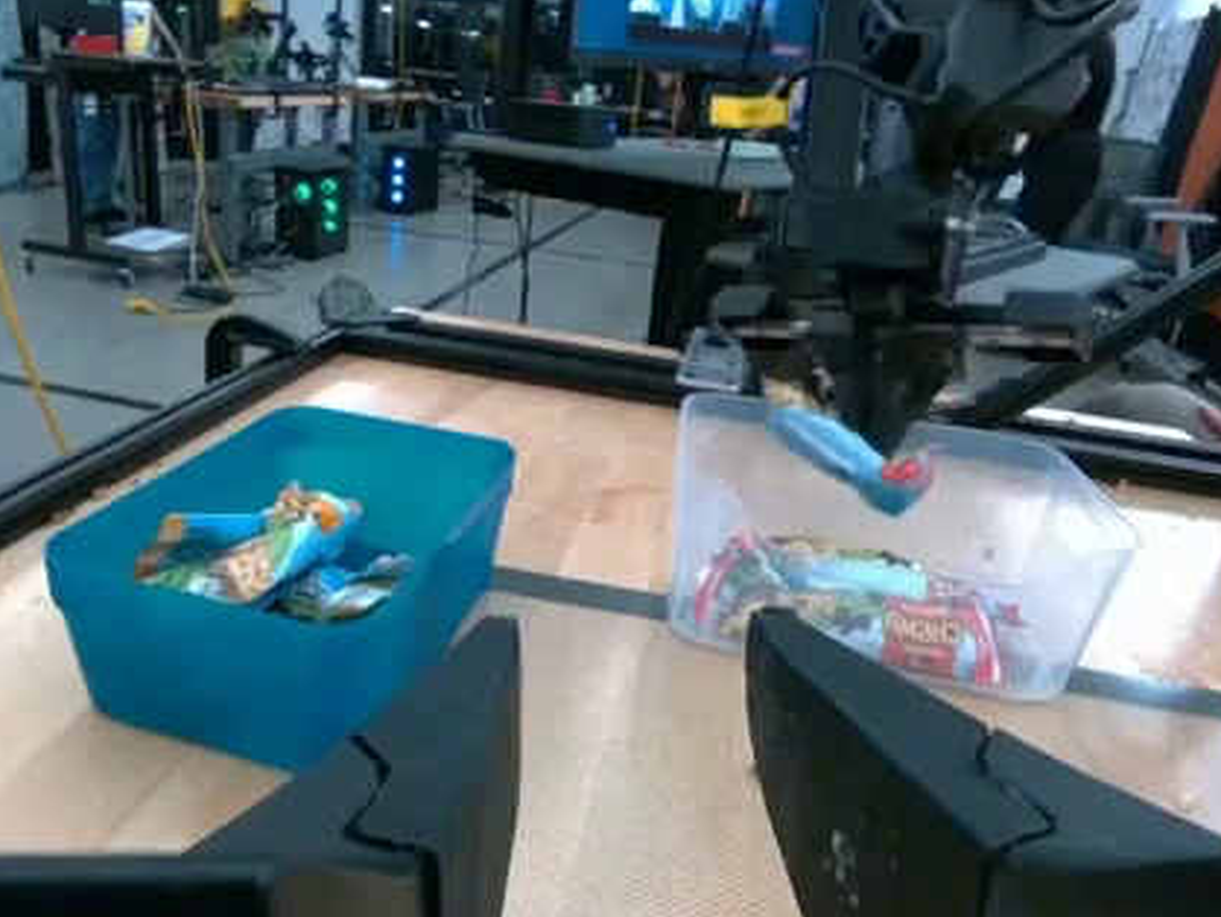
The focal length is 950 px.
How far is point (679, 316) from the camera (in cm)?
117.1
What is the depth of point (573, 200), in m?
1.236
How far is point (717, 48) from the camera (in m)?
1.239
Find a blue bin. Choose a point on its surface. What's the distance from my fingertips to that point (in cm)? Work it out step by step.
Where the fingertips would meet: at (627, 643), depth ≈ 11.0 cm
Blue bin: at (243, 681), depth ≈ 31.5 cm
Forward = object depth − fingertip depth = 31.5 − 11.0 = 20.5 cm
Right of the fingertips ≈ -10.9 cm
Down from the fingertips ≈ 4.9 cm
Straight-line distance = √(forward² + right² + down²) = √(20.5² + (-10.9)² + 4.9²) = 23.7 cm
